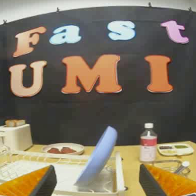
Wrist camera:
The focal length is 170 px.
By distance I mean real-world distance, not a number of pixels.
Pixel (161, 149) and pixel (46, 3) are 138.3 centimeters apart.
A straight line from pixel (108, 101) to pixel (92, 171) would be 60.5 centimeters long.
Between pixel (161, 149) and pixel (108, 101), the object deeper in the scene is pixel (108, 101).
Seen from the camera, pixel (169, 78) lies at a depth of 87.8 centimeters.
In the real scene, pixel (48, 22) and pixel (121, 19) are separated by 48.5 centimeters, point to point.
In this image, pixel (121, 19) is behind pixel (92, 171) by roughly 64.4 centimeters.
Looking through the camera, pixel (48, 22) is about 98.7 centimeters away.
